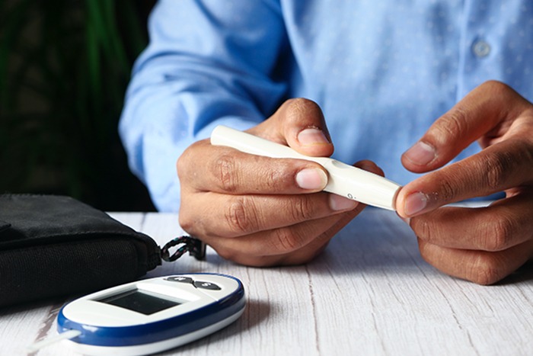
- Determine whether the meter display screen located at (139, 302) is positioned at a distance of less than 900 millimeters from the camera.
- yes
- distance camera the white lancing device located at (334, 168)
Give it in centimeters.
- 49.3 centimeters
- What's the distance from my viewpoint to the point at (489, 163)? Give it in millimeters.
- 506 millimeters
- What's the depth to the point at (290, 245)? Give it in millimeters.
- 526 millimeters
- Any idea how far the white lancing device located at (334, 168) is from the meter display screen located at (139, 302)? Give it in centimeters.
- 12.3 centimeters
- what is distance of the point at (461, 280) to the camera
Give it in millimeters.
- 514 millimeters
